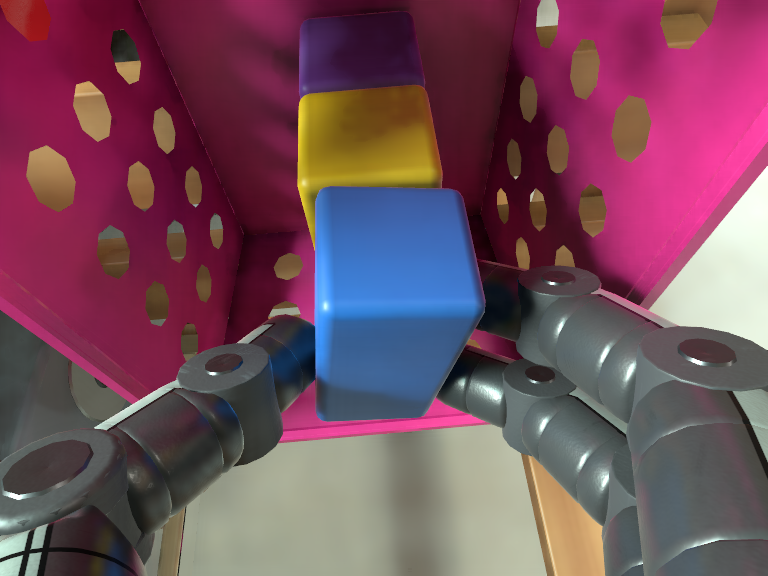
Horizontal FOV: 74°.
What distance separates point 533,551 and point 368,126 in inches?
16.06

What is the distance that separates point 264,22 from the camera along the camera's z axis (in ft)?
0.44

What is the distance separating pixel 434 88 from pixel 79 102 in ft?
0.35

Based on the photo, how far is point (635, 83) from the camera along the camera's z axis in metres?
0.10

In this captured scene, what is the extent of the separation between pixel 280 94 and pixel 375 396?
0.10 metres

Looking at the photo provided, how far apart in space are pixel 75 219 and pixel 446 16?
0.10m

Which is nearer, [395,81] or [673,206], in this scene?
[673,206]

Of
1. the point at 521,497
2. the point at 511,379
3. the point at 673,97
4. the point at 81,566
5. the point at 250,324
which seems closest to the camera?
the point at 81,566

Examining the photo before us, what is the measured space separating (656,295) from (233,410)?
0.294ft

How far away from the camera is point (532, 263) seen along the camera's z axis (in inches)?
6.53

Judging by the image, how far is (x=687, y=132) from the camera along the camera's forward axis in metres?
0.09

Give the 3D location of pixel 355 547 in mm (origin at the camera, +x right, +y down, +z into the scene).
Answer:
(-23, 212, 417)

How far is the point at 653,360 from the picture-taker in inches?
2.87

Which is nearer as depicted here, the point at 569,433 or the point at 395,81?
the point at 569,433

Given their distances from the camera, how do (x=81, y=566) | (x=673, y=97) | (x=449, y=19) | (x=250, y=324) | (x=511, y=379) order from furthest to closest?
(x=250, y=324)
(x=449, y=19)
(x=511, y=379)
(x=673, y=97)
(x=81, y=566)

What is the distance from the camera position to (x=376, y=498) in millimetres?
436

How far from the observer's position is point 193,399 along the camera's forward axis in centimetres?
9.3

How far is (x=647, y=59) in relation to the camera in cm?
9.2

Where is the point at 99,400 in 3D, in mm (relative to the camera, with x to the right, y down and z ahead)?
(-127, 50, 227)

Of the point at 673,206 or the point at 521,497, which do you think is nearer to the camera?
the point at 673,206

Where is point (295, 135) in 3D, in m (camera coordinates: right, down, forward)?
(-0.029, -0.050, 0.167)

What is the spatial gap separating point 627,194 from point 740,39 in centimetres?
3.8

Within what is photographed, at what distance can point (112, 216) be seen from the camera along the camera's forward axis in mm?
120
